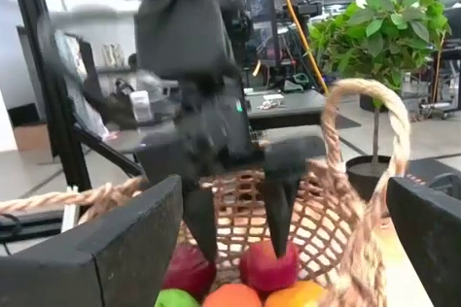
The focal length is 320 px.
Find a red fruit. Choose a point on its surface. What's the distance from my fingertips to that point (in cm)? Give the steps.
Where the fingertips would meet: pixel (290, 187), depth ≈ 10.9 cm
Red fruit: pixel (272, 271), depth ≈ 39.1 cm
Ahead = object depth - fingertip depth = 39.1 - 10.9 = 28.2 cm
Right of the fingertips ≈ 0.5 cm
Down from the fingertips ≈ 15.3 cm
Distance = sqrt(ahead^2 + right^2 + down^2) = sqrt(28.2^2 + 0.5^2 + 15.3^2) = 32.1 cm
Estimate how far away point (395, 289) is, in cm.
44.2
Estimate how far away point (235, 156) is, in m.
0.268
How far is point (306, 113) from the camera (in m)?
1.056
